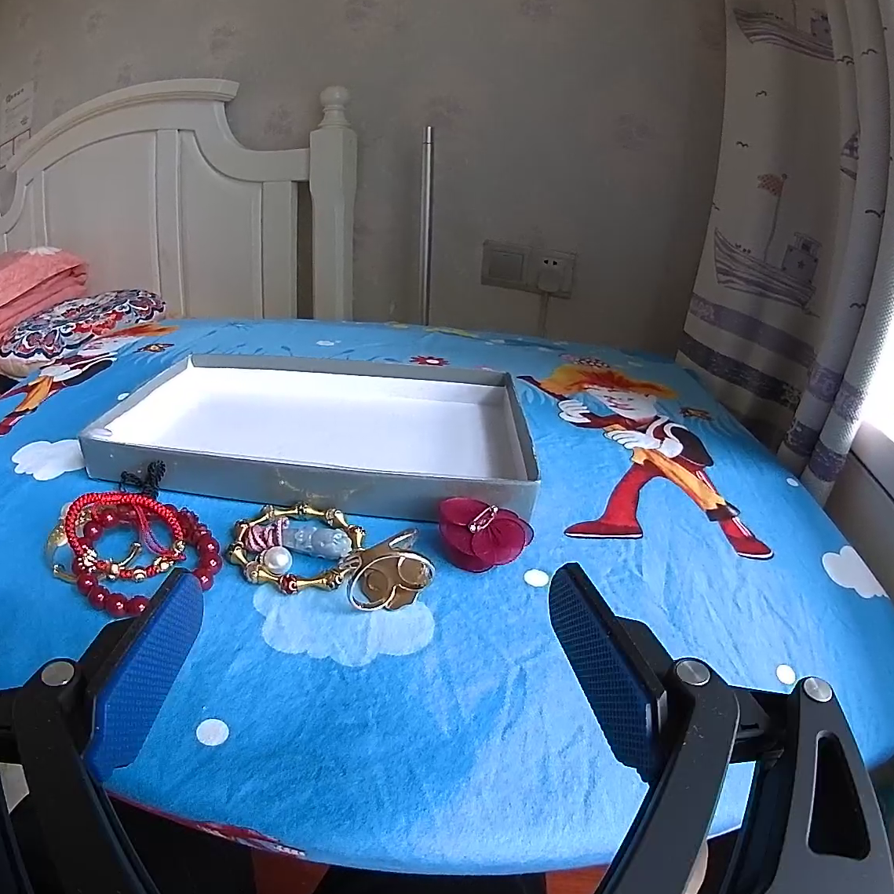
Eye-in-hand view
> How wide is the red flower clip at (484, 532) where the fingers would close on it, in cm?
Close to 4.4 centimetres.
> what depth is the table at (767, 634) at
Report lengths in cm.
Approximately 17.9 centimetres.
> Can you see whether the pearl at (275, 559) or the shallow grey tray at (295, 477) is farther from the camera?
The shallow grey tray is deeper.
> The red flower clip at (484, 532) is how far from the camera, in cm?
Close to 23.2 centimetres.
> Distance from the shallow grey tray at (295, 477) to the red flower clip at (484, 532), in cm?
10.7 centimetres or so.
